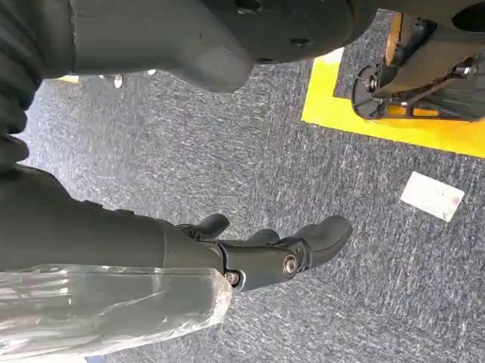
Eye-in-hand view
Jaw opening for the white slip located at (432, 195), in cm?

roughly 5.3 cm

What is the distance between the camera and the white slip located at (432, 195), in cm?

roughly 53.3 cm

